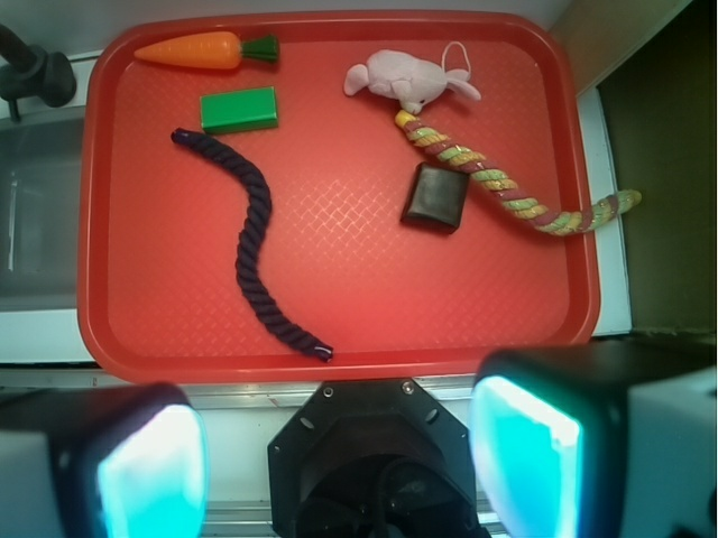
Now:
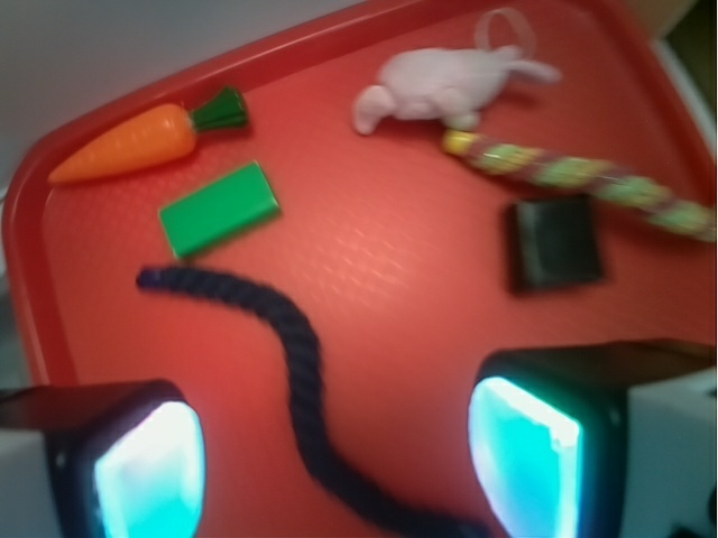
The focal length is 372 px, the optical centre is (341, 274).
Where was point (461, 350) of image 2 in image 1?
[358, 246]
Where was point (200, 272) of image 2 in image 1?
[213, 141]
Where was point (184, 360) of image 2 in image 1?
[183, 194]
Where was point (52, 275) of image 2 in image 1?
[115, 115]
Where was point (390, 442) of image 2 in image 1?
[293, 286]
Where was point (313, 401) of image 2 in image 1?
[254, 242]
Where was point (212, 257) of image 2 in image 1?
[224, 137]
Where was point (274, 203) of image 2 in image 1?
[274, 117]
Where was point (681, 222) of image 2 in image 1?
[520, 208]
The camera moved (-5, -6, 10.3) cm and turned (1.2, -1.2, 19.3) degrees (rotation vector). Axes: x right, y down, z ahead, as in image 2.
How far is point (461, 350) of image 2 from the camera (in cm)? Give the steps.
Match in image 1: (358, 246)
Lens distortion: small
With the camera's turn undone = (358, 246) rotated by (-1.2, 1.2, -19.3) degrees = (357, 248)
Parallax in x = 357 - 461 = -104 px
Pixels from centre = 357 - 341 = 16 px
Depth = (focal length * move right - pixels from centre * move ahead) / parallax = (372 * (-5) - 16 * 10.3) / (-104) = (-1860 - 164.8) / (-104) = -2024.8 / (-104) = 19.5 cm
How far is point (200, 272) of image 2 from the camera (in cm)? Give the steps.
Match in image 1: (213, 141)
Lens distortion: small
With the camera's turn undone = (213, 141) rotated by (-1.2, 1.2, -19.3) degrees = (187, 198)
Parallax in y = 198 - 272 = -74 px
Pixels from centre = 198 - 274 = -76 px
Depth = (focal length * move down - pixels from centre * move ahead) / parallax = (372 * (-6) - (-76) * 10.3) / (-74) = (-2232 - (-782.8)) / (-74) = -1449.2 / (-74) = 19.6 cm
